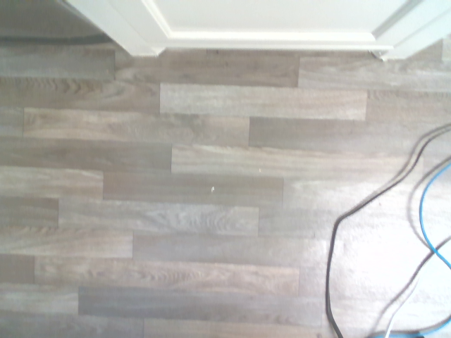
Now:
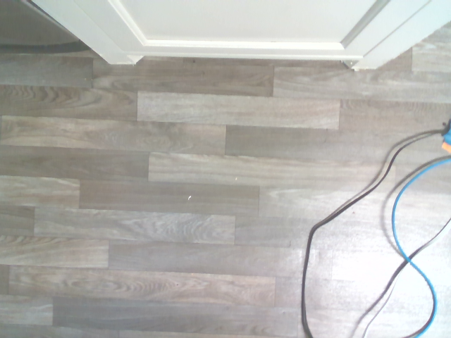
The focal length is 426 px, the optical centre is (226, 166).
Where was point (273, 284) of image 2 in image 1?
[297, 274]
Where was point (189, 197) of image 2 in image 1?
[213, 189]
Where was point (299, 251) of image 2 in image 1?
[324, 242]
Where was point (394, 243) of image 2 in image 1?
[420, 234]
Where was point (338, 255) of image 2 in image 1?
[363, 247]
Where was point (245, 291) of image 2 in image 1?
[269, 282]
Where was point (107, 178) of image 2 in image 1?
[130, 170]
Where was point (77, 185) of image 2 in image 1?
[101, 177]
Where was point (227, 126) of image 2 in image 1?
[250, 118]
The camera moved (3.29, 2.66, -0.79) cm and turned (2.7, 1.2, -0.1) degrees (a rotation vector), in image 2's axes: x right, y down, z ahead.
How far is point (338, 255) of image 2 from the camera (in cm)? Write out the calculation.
Match in image 1: (363, 247)
Lens distortion: small
Without the rotation = (363, 247) rotated by (-2.7, -1.2, 0.1) degrees = (354, 268)
Shift in x = 354 − 338 = 16 px
Pixels from centre = 354 − 226 = 128 px
Depth = (focal length × move right − pixels from centre × move ahead) / shift = (426 × 3.29 − 128 × (-0.79)) / 16 = (1401.54 − (-101.12)) / 16 = 1502.66 / 16 = 93.9 cm
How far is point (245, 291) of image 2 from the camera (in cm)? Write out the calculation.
Match in image 1: (269, 282)
Lens distortion: small
Without the rotation = (269, 282) rotated by (-2.7, -1.2, 0.1) degrees = (260, 304)
Shift in x = 260 − 245 = 15 px
Pixels from centre = 260 − 226 = 34 px
Depth = (focal length × move right − pixels from centre × move ahead) / shift = (426 × 3.29 − 34 × (-0.79)) / 15 = (1401.54 − (-26.86)) / 15 = 1428.4 / 15 = 95.2 cm
